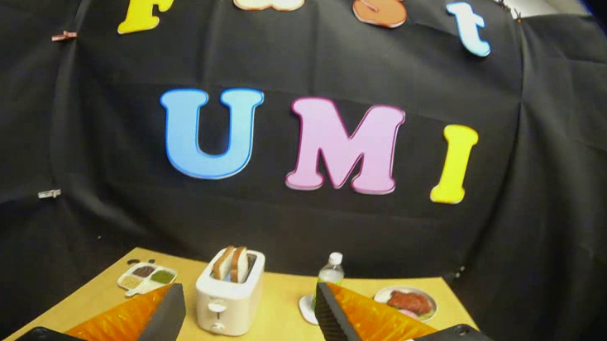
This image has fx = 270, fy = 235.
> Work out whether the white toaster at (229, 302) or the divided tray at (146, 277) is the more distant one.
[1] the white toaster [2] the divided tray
2
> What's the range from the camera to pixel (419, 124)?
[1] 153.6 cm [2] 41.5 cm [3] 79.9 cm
3
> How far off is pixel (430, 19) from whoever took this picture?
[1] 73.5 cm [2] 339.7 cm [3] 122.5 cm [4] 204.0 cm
1
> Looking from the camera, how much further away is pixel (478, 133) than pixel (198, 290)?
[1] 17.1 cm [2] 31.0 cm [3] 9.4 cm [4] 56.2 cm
2
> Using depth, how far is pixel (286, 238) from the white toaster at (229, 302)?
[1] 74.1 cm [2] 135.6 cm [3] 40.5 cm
3
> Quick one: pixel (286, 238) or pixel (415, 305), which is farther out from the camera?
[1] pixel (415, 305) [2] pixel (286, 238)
2
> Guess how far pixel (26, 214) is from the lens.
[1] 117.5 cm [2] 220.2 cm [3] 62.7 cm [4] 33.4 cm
3
